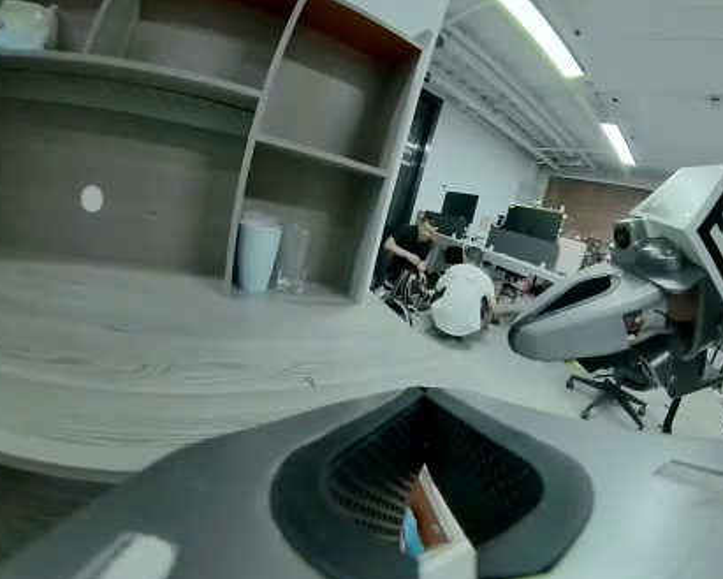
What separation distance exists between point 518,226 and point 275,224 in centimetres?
252.4

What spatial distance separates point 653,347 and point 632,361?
0.027 meters

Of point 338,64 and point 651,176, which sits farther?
point 651,176

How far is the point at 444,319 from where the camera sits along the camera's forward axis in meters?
2.089

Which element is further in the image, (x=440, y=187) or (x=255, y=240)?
(x=440, y=187)

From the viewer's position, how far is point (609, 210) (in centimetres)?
330.5

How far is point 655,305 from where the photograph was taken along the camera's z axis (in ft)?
0.323

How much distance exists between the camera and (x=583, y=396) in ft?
4.786

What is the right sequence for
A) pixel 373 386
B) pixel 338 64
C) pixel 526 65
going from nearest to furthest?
pixel 373 386
pixel 338 64
pixel 526 65

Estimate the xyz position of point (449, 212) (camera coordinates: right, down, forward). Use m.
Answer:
(1.147, -1.030, 3.278)

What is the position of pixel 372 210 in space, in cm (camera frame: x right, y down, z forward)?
(1.9, -16.5, 54.2)

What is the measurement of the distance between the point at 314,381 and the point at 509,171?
4994mm

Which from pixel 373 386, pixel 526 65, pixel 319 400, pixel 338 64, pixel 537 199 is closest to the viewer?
pixel 319 400

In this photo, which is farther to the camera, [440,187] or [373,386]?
[440,187]

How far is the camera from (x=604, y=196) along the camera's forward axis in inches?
132.09

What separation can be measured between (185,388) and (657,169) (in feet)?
18.750

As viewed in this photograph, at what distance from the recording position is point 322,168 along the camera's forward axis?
1.830 feet

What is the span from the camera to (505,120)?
126.58 inches

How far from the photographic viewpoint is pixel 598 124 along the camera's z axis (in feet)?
6.659

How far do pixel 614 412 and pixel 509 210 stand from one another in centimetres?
210.3

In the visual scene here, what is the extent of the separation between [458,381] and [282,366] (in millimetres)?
243

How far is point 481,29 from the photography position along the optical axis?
1.682m

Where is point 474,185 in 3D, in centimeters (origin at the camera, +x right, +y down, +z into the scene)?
(179.6, -169.7, 383.7)
